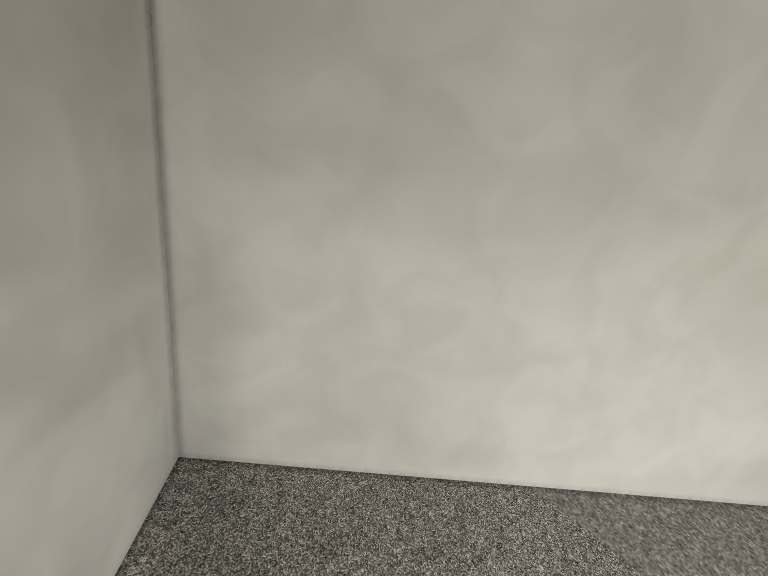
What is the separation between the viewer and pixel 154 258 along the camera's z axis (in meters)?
1.517

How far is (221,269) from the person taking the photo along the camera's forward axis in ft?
5.394

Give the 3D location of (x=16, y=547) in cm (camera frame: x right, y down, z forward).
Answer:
(-95.5, 67.4, 100.1)

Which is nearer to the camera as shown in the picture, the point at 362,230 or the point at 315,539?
the point at 362,230

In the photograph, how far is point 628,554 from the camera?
2.021 metres

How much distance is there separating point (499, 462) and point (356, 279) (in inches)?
55.04

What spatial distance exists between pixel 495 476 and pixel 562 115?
1928mm

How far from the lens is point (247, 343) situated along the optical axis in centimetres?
180.3

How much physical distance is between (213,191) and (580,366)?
188.3 cm

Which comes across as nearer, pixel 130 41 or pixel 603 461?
pixel 130 41

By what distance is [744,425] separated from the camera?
2171mm

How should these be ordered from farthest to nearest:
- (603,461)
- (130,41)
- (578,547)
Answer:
(603,461)
(578,547)
(130,41)

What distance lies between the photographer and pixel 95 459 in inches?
51.29

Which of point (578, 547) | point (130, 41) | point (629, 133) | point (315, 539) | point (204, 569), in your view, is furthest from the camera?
point (578, 547)

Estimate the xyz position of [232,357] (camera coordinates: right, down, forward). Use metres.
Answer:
(-0.720, 0.330, 1.831)

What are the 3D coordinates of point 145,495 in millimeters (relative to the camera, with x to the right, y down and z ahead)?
(-1072, 933, 1732)

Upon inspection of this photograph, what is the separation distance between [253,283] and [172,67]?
2.738ft

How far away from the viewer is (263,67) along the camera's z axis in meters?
1.341

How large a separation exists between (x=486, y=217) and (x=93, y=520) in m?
1.830

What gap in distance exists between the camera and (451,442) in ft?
6.973

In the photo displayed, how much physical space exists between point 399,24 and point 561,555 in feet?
8.168

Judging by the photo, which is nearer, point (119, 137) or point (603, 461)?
point (119, 137)

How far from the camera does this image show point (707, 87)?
143.0 cm
